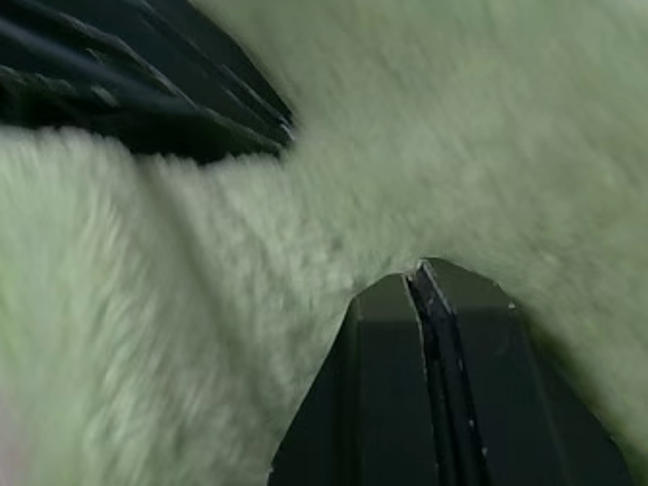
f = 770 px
the point at x=492, y=233 z distance from camera ... 9.5 centimeters
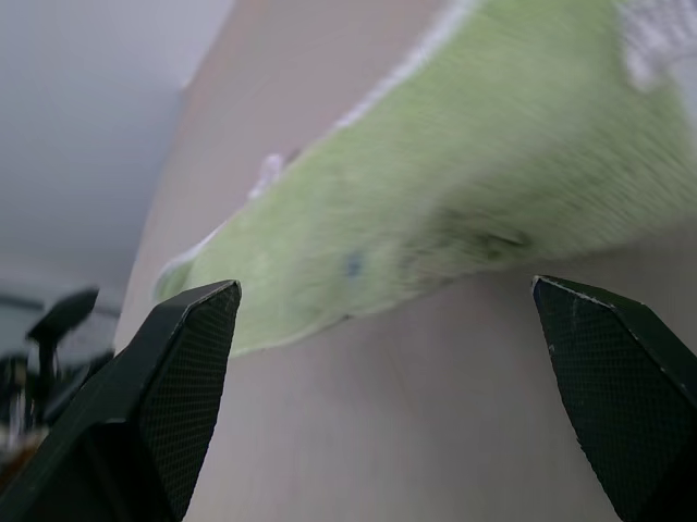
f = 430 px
the point at x=674, y=104 z distance from camera ... 9.8 centimeters
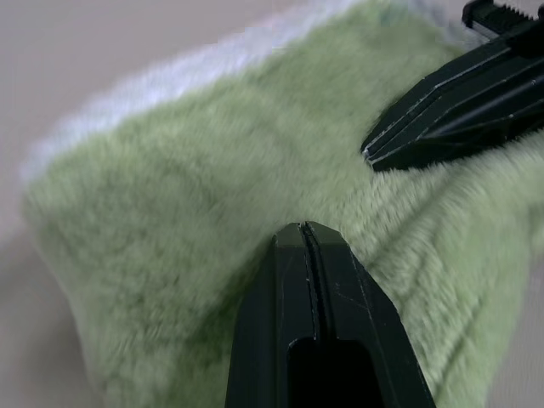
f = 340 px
the point at x=227, y=304 z distance from camera ... 7.9 centimeters
